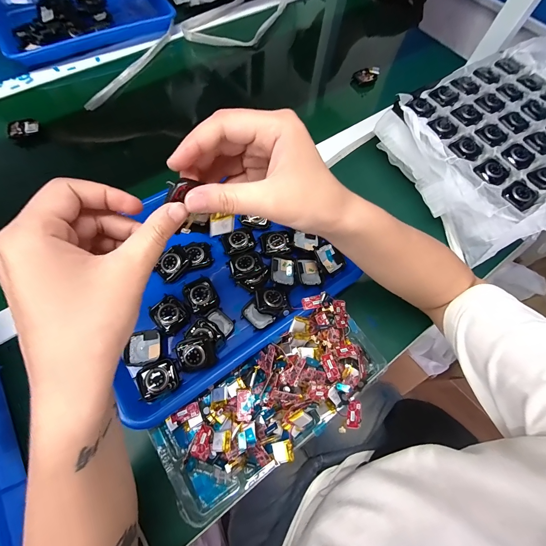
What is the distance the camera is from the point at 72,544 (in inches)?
6.83

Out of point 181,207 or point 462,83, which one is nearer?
point 181,207

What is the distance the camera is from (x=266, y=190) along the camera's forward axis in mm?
176

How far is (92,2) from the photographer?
0.59 m

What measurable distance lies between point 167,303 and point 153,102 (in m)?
0.86

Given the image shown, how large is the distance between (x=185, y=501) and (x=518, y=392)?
0.31 meters

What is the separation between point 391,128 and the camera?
422mm

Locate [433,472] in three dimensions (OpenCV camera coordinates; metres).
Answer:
(0.143, 0.178, 0.243)

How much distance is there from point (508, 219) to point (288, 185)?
1.166ft

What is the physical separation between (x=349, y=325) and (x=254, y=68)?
1.81m

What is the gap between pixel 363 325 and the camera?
35.9cm

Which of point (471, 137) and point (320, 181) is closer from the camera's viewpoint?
point (320, 181)

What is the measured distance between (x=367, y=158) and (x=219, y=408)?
444mm

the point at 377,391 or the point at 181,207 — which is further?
the point at 377,391

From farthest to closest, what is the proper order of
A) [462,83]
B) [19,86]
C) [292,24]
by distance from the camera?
[292,24]
[19,86]
[462,83]

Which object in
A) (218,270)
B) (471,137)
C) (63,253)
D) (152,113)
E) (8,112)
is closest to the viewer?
(63,253)

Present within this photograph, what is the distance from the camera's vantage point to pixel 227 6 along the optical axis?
0.62m

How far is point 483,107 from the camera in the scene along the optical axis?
42.2cm

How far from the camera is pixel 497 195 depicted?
363mm

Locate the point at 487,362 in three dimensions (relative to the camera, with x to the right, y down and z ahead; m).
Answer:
(0.189, 0.079, 0.240)

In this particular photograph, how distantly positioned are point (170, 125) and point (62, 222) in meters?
0.96

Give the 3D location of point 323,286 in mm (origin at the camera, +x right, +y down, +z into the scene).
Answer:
(65, 18, 354)

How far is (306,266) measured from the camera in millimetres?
361
